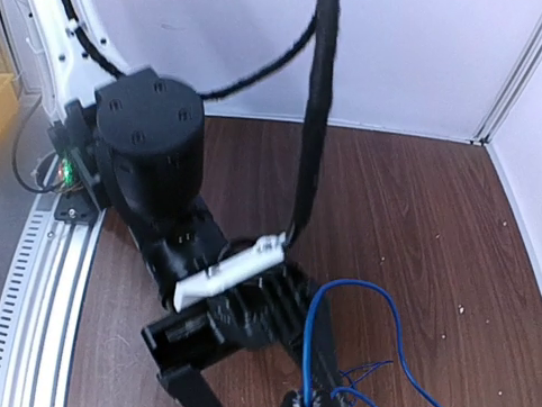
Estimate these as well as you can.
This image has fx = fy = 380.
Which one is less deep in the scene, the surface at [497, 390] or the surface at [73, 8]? the surface at [73, 8]
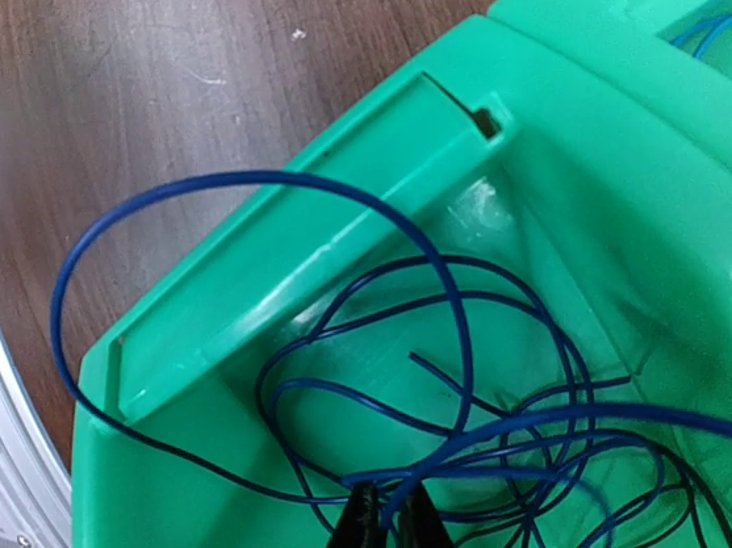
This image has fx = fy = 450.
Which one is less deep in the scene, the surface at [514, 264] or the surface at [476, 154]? the surface at [476, 154]
